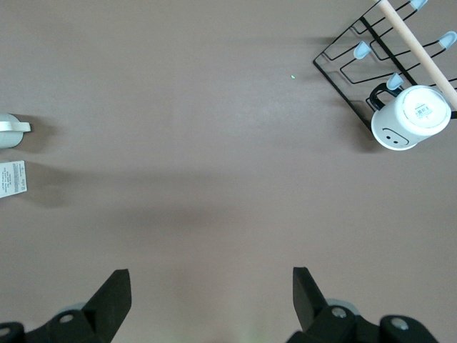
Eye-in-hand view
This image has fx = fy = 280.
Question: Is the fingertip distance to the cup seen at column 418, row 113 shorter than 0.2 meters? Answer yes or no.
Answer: no

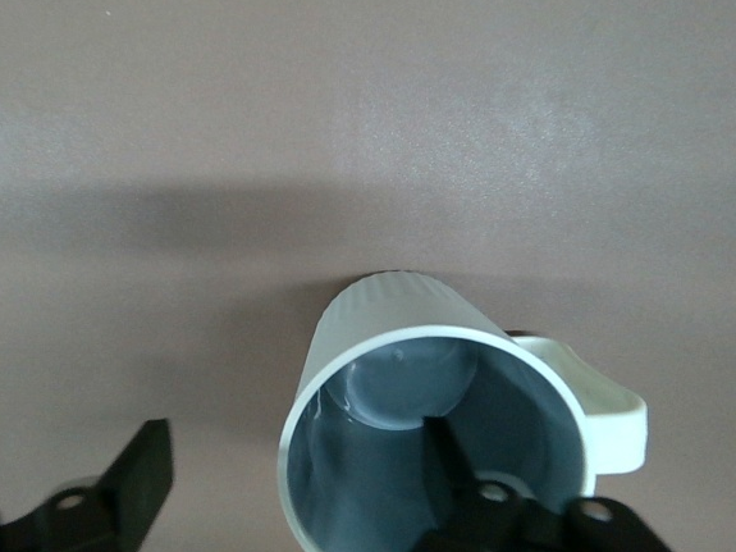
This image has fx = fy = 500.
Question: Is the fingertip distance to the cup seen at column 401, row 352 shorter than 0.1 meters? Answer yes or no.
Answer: yes

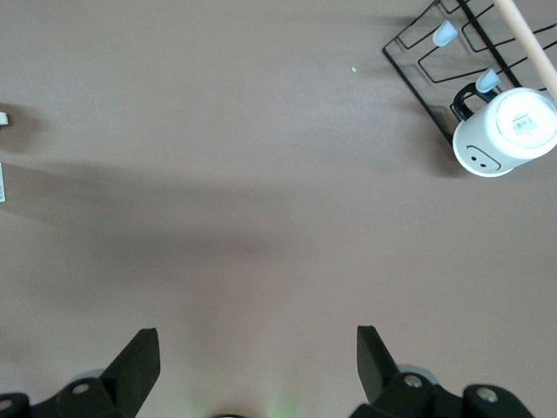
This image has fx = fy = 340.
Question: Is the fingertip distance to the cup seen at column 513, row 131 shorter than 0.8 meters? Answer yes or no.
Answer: yes

